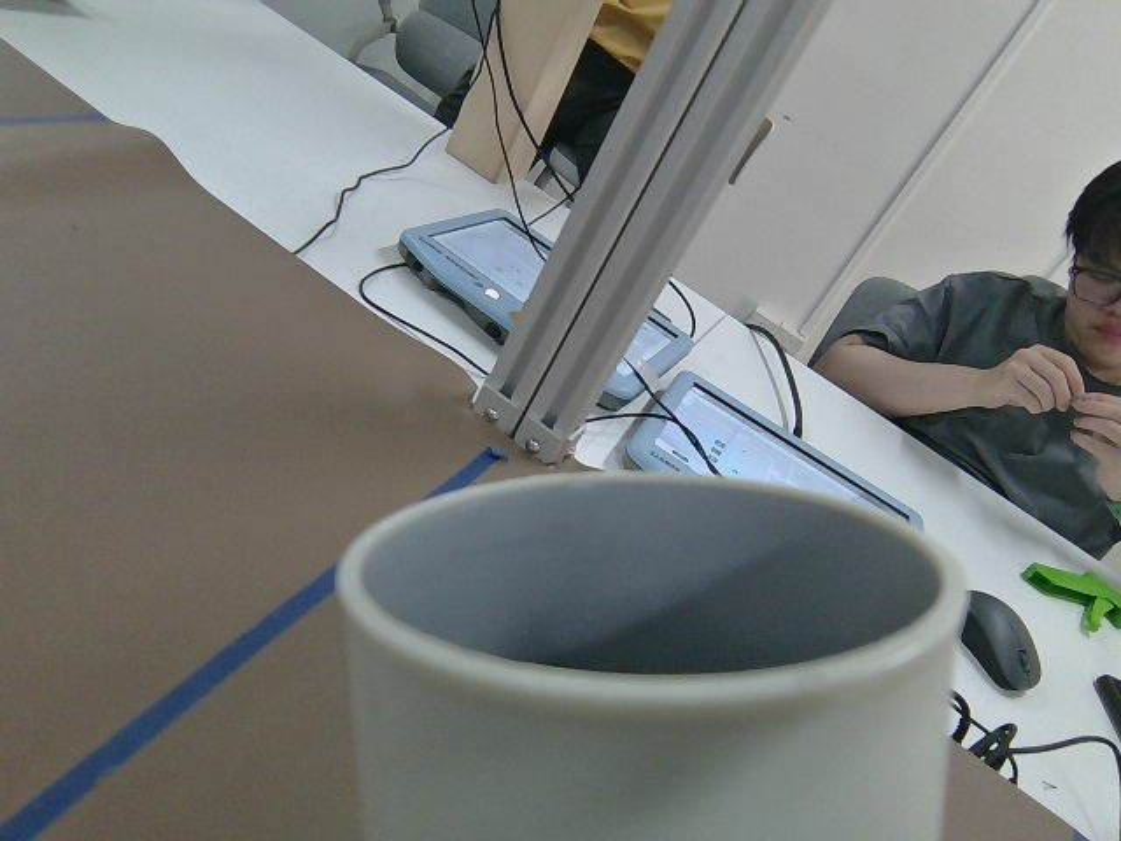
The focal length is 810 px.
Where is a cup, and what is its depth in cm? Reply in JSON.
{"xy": [598, 656], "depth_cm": 16.4}
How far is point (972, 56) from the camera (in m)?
1.950
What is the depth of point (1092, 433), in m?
0.949
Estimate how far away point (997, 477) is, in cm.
109.7
